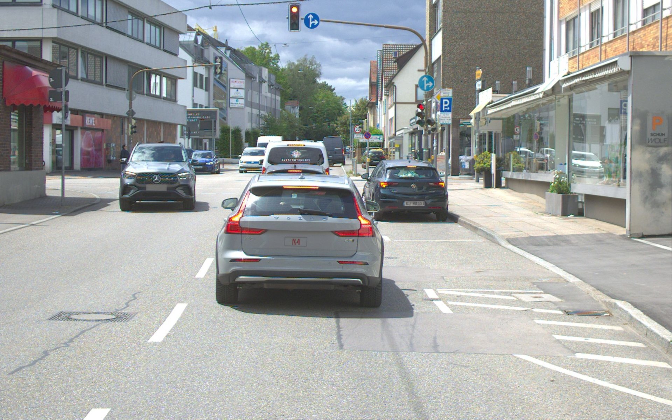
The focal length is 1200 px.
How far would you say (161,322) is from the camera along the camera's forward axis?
12.0 metres

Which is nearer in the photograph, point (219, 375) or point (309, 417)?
point (309, 417)

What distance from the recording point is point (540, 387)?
28.9ft

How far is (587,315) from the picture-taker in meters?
13.5

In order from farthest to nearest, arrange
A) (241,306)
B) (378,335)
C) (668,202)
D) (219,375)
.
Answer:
(668,202)
(241,306)
(378,335)
(219,375)

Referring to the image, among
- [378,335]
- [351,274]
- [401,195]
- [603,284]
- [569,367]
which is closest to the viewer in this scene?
[569,367]

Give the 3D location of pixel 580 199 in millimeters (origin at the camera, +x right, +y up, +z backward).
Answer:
(5754, 141, -27998)

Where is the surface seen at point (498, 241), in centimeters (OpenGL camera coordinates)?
(322, -69, -2350)

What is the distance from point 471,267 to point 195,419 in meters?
11.7

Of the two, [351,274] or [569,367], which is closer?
[569,367]

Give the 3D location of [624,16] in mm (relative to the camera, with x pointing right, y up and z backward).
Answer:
(8546, 5506, -35218)

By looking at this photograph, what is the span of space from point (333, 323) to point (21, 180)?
21949 millimetres

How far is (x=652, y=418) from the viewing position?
25.7ft

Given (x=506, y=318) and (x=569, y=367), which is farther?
(x=506, y=318)

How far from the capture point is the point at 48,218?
28.7m

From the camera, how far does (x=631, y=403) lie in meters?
8.27

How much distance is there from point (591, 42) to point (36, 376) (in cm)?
3287

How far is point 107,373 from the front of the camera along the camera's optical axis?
8854mm

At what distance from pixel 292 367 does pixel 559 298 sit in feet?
20.9

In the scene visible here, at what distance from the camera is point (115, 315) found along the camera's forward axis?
12473mm

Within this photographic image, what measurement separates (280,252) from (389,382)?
13.4 feet

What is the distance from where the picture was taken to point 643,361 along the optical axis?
33.5 ft

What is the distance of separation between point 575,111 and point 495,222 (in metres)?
8.72
